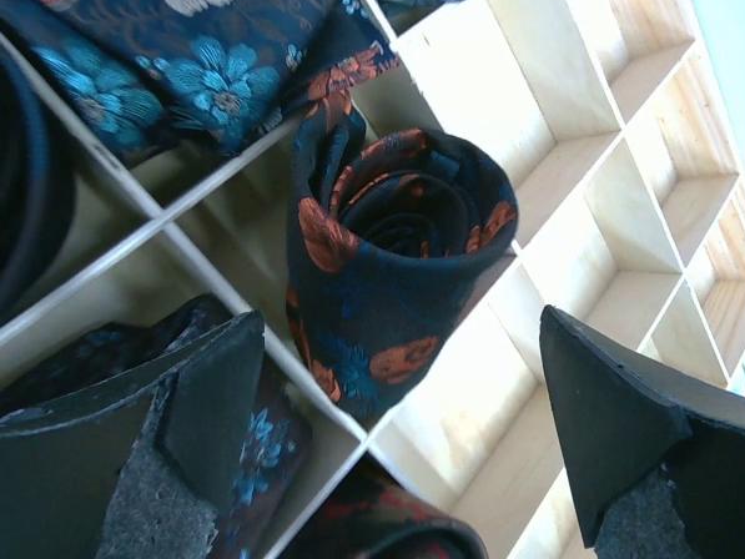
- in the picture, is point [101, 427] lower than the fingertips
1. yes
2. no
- 1.
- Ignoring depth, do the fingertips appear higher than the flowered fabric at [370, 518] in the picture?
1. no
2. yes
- 2.
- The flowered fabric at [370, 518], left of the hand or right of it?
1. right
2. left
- 2.
